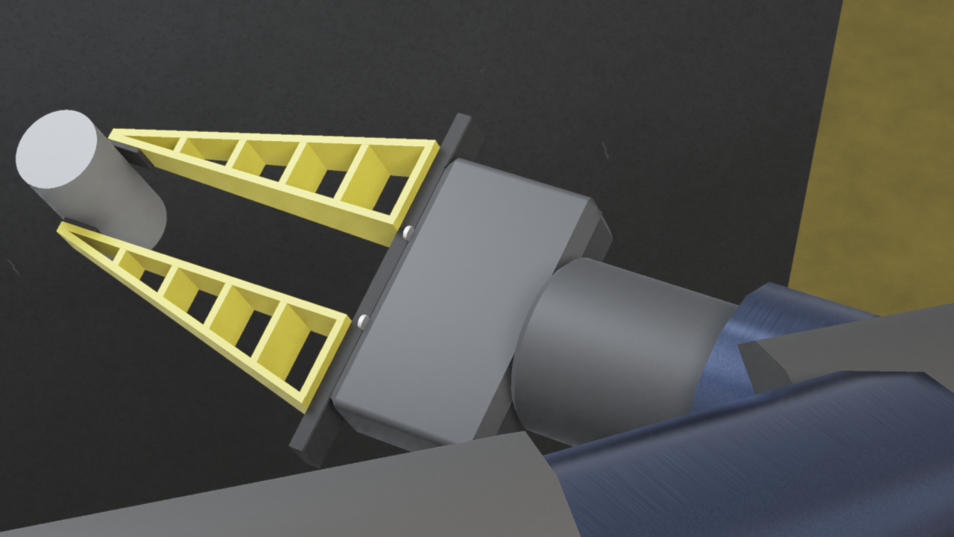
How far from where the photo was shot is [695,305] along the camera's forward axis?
0.719 metres

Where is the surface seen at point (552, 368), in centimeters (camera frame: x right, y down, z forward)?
(2.3, 3.1, 72.1)

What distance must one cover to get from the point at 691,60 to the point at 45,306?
377 millimetres

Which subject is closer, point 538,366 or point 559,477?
point 559,477

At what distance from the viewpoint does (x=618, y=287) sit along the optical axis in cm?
72.7

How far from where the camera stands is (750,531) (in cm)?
55.3

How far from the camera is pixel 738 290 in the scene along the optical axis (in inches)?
56.95

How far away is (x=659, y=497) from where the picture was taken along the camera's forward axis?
54.1cm

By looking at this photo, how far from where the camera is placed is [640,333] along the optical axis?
0.713 meters

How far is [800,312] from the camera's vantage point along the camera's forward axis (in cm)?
69.7

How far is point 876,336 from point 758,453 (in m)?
0.106

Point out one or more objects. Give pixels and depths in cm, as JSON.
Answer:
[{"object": "cylinder", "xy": [89, 179], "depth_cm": 80.8}]

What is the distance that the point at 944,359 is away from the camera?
0.659 metres

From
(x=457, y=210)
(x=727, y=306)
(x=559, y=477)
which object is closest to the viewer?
(x=559, y=477)

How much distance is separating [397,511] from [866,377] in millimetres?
221

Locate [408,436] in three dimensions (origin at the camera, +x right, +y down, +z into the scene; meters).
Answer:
(-0.022, 0.053, 0.746)

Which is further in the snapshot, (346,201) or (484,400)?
(346,201)

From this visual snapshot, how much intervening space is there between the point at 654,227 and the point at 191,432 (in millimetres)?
297
